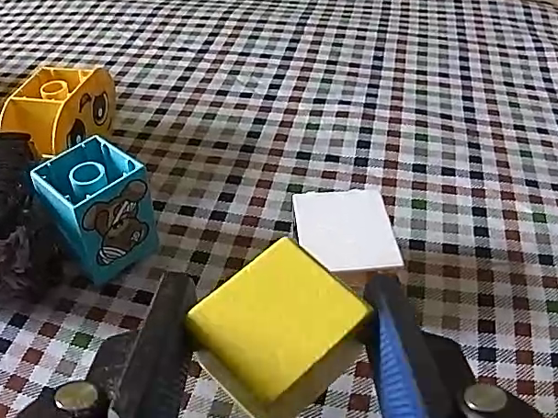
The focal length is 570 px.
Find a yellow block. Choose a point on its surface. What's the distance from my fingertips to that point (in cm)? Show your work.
Where the fingertips would meet: pixel (280, 298), depth ≈ 12.9 cm
Yellow block: pixel (277, 333), depth ≈ 10.2 cm
Forward = object depth − fingertip depth = 10.2 − 12.9 = -2.7 cm
Right of the fingertips ≈ -0.1 cm
Down from the fingertips ≈ -0.1 cm
Distance = √(forward² + right² + down²) = √((-2.7)² + (-0.1)² + (-0.1)²) = 2.7 cm
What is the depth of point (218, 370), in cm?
10.3
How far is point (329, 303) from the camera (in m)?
0.11
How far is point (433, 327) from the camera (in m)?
0.18
